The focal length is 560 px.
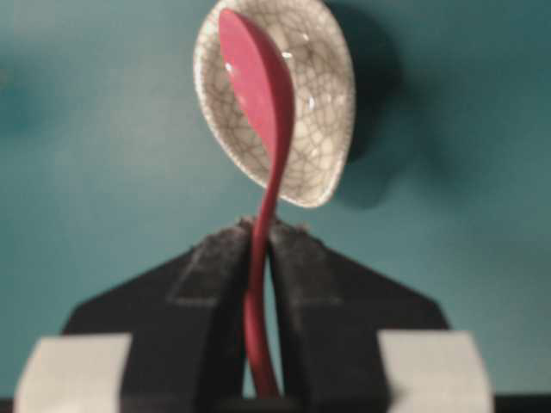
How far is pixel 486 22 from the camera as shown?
21.5 centimetres

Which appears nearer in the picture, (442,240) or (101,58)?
(442,240)

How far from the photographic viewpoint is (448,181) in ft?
0.74

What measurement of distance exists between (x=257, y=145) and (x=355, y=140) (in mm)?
42

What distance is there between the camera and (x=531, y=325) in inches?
8.61

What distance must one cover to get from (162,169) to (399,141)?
0.11 meters

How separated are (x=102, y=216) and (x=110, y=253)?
1.9cm

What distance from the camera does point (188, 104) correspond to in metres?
0.26

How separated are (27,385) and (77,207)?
0.766 feet

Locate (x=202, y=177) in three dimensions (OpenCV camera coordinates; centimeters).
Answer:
(-3.3, -1.7, 26.3)

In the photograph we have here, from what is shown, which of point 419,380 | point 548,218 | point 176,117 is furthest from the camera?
point 176,117

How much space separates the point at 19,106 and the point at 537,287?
10.44 inches

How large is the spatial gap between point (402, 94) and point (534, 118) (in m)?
0.05

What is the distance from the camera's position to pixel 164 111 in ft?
0.88

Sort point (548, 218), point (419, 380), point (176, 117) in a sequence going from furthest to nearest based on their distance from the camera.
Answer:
point (176, 117)
point (548, 218)
point (419, 380)

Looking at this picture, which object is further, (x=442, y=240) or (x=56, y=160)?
(x=56, y=160)

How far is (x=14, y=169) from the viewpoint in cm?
30.2

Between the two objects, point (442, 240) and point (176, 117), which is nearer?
point (442, 240)

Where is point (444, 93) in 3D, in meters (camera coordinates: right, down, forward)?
(0.069, -0.048, 0.223)

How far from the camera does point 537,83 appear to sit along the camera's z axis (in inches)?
8.30

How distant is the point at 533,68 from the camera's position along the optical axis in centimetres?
21.1

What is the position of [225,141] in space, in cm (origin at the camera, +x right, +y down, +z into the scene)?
(-1.9, -3.0, 23.1)

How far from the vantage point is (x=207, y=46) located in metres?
0.23
